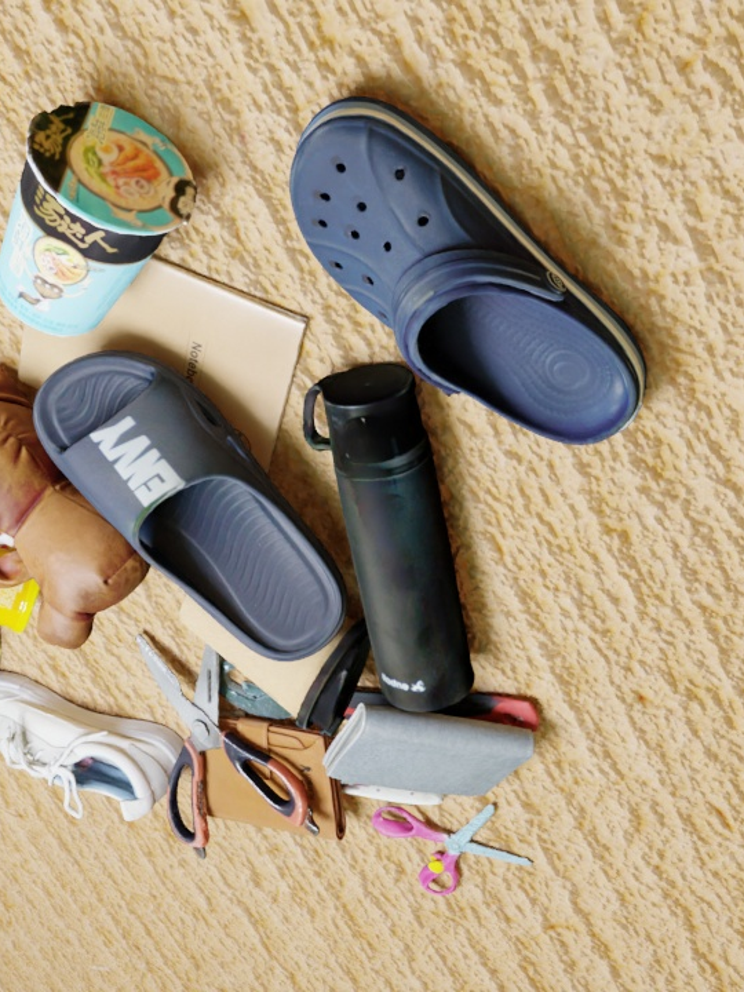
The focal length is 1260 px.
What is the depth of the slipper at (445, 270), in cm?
72.1
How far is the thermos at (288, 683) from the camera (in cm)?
94.4
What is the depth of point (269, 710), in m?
0.980
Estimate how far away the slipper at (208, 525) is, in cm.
85.4
